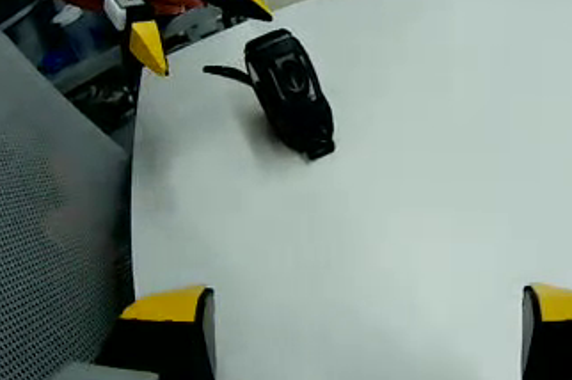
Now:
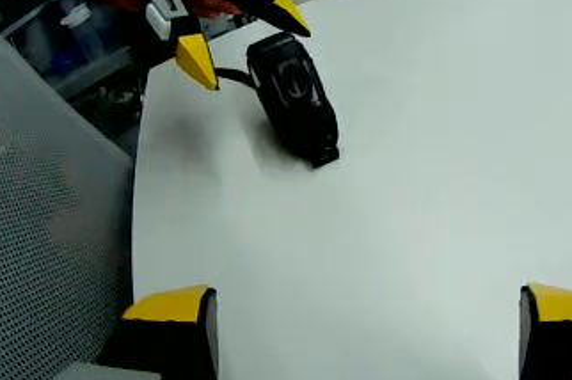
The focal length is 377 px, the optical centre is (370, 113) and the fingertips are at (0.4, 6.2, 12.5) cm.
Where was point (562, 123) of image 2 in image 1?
[548, 120]
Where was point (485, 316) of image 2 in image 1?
[478, 317]
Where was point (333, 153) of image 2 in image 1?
[328, 146]
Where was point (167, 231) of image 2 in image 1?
[166, 227]
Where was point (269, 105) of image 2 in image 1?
[266, 100]
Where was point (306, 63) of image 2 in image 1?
[303, 58]
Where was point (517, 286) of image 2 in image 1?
[519, 286]
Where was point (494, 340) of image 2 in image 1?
[489, 340]
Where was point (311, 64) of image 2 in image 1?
[308, 60]
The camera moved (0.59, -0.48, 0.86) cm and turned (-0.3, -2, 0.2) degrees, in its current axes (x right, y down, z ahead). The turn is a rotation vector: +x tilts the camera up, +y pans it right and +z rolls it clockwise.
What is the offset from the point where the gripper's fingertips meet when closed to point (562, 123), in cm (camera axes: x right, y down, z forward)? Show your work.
In image 1: (548, 120)
Lens distortion: too large to triangulate
Estimated depth ≈ 27.3 cm
Right of the camera ≈ 15.2 cm
Down from the camera ≈ 0.8 cm
Offset = (right, down, depth) - fingertips = (15.2, 0.8, 27.3) - (0.4, 6.2, 12.5) = (14.8, -5.4, 14.8) cm
Between the fingers? no
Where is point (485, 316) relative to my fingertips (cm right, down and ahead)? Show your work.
In image 1: (478, 317)
Lens distortion: too large to triangulate
Estimated depth ≈ 16.6 cm
Right of the camera ≈ 5.9 cm
Down from the camera ≈ 10.4 cm
Offset = (right, down, depth) - fingertips = (5.9, 10.4, 16.6) - (0.4, 6.2, 12.5) = (5.5, 4.2, 4.1) cm
Between the fingers? no
